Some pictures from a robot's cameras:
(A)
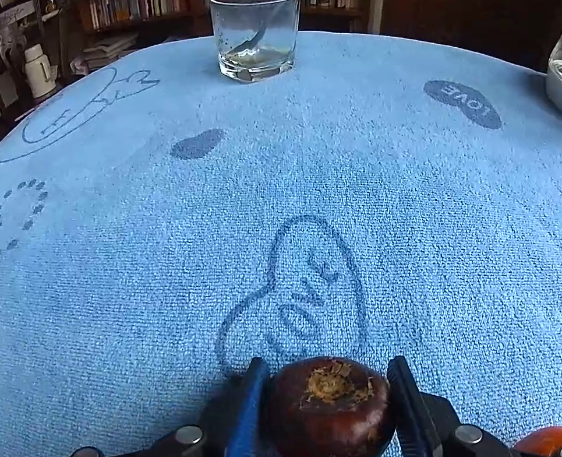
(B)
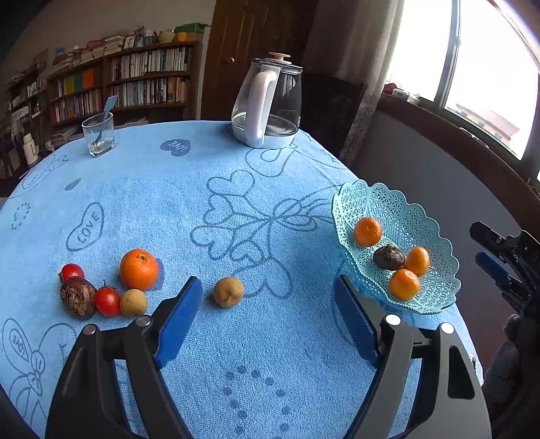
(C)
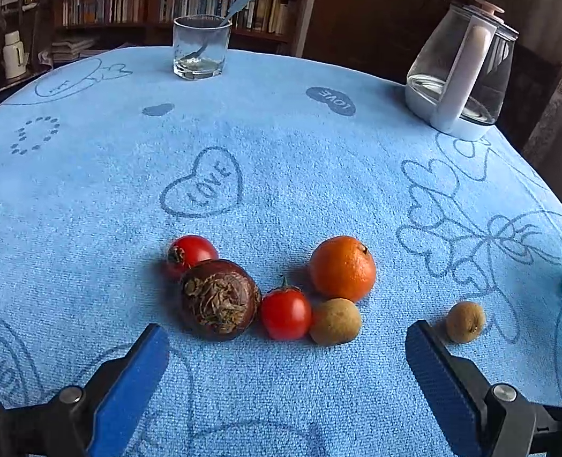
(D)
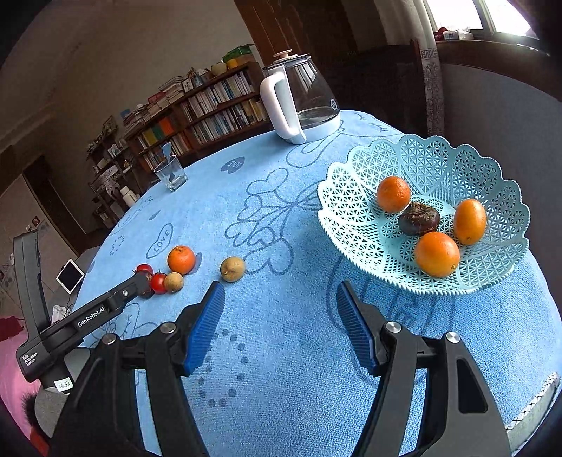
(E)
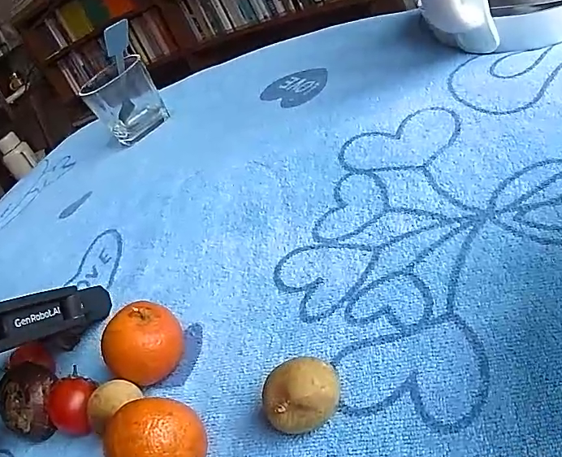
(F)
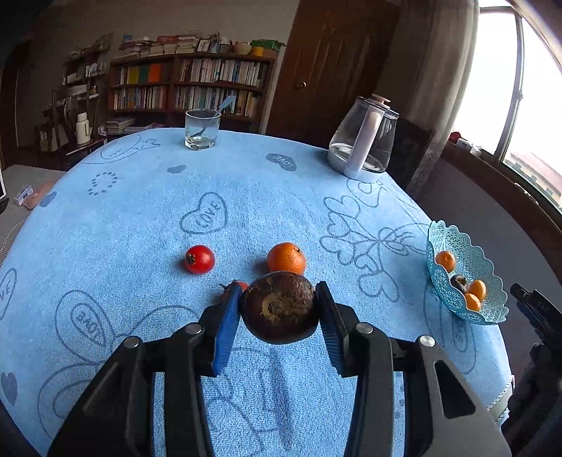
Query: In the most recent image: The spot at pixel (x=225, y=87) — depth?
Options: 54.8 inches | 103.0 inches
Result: 54.8 inches
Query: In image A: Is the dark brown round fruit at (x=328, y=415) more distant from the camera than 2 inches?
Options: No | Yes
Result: Yes
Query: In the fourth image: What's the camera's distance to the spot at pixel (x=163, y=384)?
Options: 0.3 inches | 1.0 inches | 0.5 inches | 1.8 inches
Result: 1.8 inches
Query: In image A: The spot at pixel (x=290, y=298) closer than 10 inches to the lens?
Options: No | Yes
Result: Yes
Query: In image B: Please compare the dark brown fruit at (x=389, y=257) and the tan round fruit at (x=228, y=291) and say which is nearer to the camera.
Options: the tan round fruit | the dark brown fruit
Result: the tan round fruit
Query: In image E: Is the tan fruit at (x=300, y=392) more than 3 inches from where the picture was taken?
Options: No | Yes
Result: Yes
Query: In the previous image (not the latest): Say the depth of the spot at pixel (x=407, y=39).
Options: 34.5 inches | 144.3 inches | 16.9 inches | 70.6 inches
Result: 16.9 inches
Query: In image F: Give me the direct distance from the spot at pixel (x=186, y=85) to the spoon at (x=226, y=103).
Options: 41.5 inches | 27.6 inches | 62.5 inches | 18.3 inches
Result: 62.5 inches
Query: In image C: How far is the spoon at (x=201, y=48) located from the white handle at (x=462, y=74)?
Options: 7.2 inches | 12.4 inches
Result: 12.4 inches
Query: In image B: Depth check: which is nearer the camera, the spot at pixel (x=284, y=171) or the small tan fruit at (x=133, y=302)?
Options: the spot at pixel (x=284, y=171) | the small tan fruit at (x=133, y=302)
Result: the small tan fruit at (x=133, y=302)
